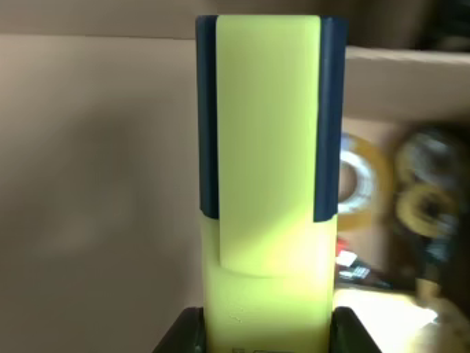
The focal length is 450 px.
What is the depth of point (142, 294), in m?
0.188
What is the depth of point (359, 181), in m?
0.247
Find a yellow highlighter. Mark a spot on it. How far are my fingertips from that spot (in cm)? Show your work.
Where the fingertips would meet: pixel (260, 333), depth ≈ 9.5 cm
Yellow highlighter: pixel (268, 57), depth ≈ 6.7 cm
Ahead = object depth − fingertip depth = 6.7 − 9.5 = -2.8 cm
Right of the fingertips ≈ 0.2 cm
Down from the fingertips ≈ -5.1 cm
Straight-line distance = √(ahead² + right² + down²) = √((-2.8)² + 0.2² + (-5.1)²) = 5.8 cm
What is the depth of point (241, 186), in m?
0.072
